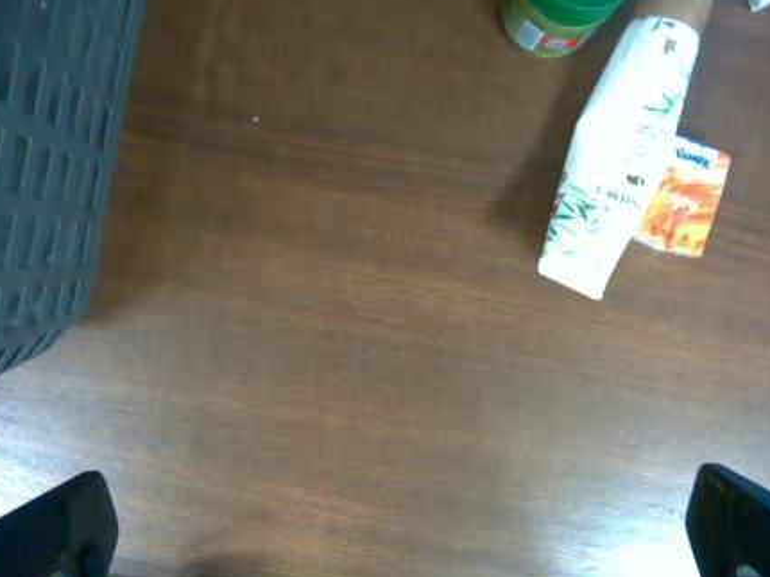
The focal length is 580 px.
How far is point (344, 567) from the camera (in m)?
0.43
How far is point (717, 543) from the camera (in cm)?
8.7
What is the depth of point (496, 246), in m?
0.42
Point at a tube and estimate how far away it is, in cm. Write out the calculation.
Position in the image: (622, 149)
Edge pixels: (583, 114), (672, 152)
Span in the image = sqrt((672 - 583)^2 + (152 - 114)^2) = 97 px
Actual span: about 6.5 cm
Depth = focal length * actual span / span in the image = 580 * 6.5 / 97 = 38.9 cm
